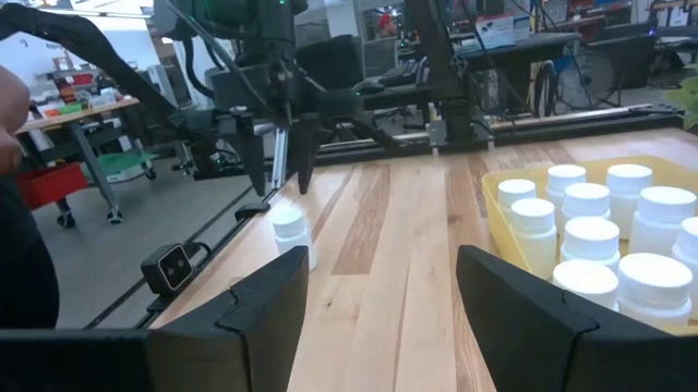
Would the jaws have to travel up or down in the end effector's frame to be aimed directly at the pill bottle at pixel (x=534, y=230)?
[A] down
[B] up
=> [A] down
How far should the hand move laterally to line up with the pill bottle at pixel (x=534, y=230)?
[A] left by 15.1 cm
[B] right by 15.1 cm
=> [B] right by 15.1 cm
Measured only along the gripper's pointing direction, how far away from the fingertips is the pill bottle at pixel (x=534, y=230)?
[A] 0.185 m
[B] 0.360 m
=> [A] 0.185 m
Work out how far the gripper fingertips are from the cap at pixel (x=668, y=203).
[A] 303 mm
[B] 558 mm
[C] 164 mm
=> [A] 303 mm
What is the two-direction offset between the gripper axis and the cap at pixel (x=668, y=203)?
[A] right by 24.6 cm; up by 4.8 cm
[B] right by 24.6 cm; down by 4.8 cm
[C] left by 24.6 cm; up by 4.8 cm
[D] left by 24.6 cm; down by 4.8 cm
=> [B] right by 24.6 cm; down by 4.8 cm
